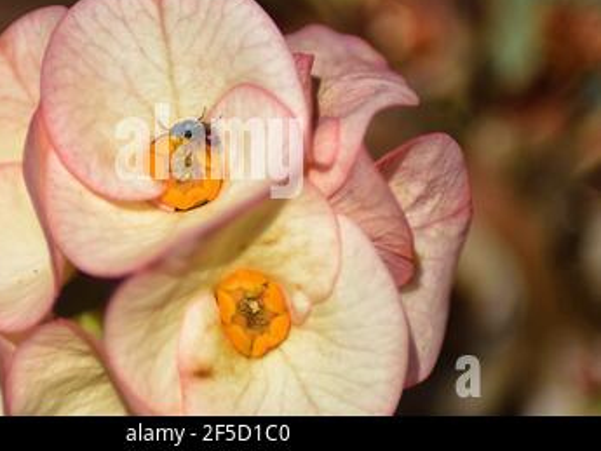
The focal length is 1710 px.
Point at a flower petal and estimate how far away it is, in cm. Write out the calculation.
Pixel: (136, 223)
Edge pixels: (49, 230), (297, 161)
Span in the image = sqrt((297 - 49)^2 + (230 - 161)^2) = 257 px
Actual span: about 2.6 cm
Depth = focal length * actual span / span in the image = 1710 * 2.6 / 257 = 17.3 cm
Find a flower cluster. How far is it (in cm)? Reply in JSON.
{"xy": [178, 230], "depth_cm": 16.8}
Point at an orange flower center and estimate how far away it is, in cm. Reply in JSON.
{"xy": [253, 312], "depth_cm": 17.2}
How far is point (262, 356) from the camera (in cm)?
17.5
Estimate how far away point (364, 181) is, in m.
0.168
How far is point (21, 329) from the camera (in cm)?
17.3
